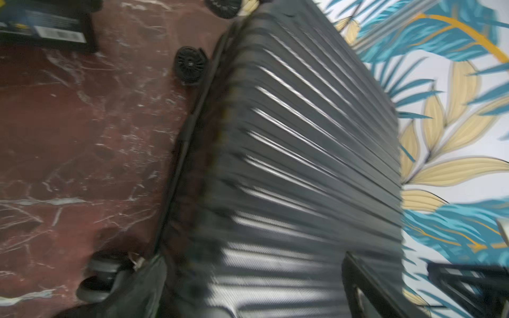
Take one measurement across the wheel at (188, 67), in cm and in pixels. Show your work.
True size ≈ 7.0 cm
Endpoints: (184, 83), (194, 48)
Size in the image = √((194 − 184)² + (83 − 48)²) = 36 px
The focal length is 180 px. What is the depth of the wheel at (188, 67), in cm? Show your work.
Distance from the camera = focal length × true size / size in the image = 180 × 7.0 / 36 = 35.0 cm
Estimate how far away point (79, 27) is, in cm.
22.3
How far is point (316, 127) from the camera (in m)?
0.19
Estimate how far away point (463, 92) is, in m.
0.49
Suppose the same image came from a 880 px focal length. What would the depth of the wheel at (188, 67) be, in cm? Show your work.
Distance from the camera = focal length × true size / size in the image = 880 × 7.0 / 36 = 171.1 cm
